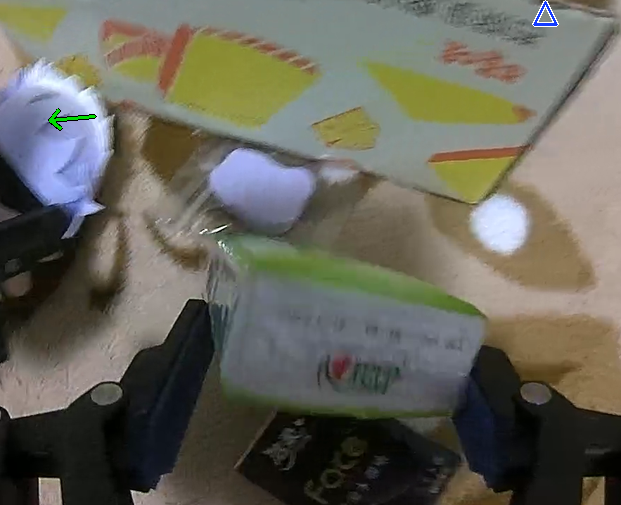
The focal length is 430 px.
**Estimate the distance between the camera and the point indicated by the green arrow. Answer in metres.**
0.143 m

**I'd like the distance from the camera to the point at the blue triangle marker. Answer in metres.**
0.081 m

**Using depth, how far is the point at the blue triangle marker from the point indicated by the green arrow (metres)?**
0.171 m

